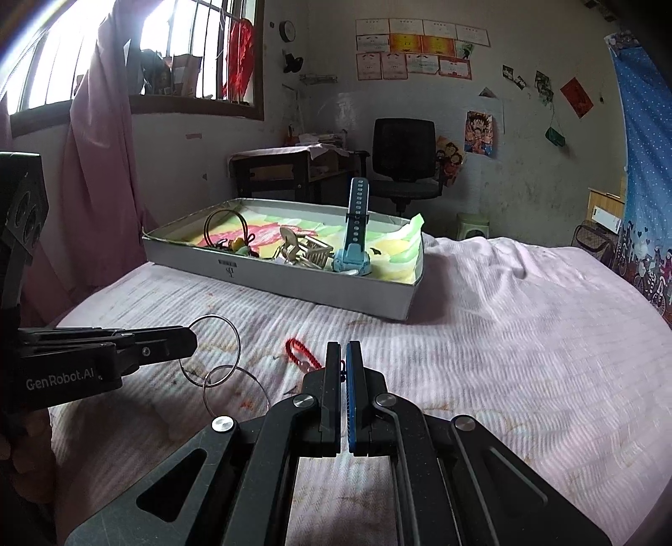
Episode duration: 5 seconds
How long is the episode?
5 seconds
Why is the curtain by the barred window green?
The curtain by the barred window isn't green; it is pink.
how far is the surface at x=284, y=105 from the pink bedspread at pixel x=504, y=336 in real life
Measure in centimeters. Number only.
183.3
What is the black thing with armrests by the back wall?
It is an office chair.
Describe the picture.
Black gripper jaws reach over a pale, striped bedspread with thin metal rings and a shallow box of accessories on it, in a room with a barred window, a desk and papers on the wall.
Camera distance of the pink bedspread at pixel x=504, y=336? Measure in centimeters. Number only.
21.2
